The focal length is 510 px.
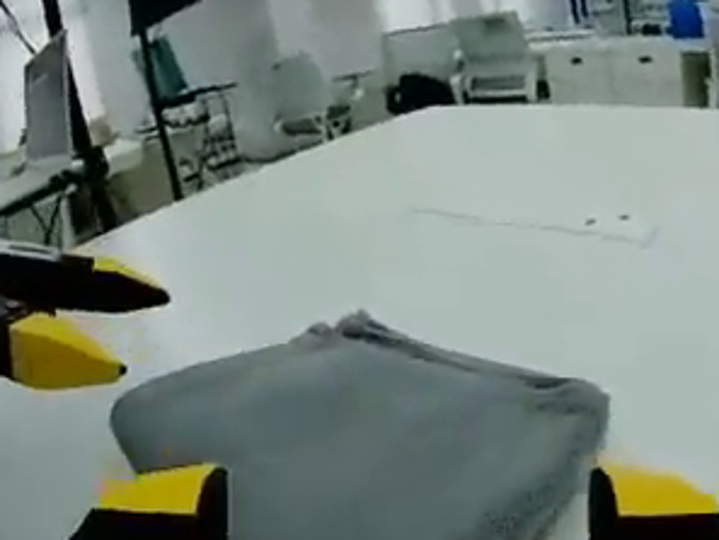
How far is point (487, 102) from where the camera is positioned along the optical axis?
2859 mm

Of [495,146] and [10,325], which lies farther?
[495,146]

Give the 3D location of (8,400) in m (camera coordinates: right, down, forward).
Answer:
(-0.311, 0.118, 0.366)

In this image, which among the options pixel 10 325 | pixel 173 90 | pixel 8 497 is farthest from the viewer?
pixel 173 90

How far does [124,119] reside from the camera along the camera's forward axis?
14.676ft

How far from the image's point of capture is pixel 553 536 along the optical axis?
182 millimetres

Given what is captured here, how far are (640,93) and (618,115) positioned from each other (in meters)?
1.856

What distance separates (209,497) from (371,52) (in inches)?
196.71

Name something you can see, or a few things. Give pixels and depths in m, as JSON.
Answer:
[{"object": "towel", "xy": [366, 485], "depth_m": 0.179}]

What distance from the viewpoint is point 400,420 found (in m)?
0.214

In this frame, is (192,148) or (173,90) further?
(192,148)

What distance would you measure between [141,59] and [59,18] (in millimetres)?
1117

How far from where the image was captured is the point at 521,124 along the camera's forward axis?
2.909 ft

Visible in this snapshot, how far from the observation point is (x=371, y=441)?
0.203 m

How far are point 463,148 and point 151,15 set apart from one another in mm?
1719

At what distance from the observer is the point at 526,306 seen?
0.348m

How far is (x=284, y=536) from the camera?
6.26 inches

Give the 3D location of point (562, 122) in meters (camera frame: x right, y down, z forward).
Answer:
(0.363, -0.264, 0.844)
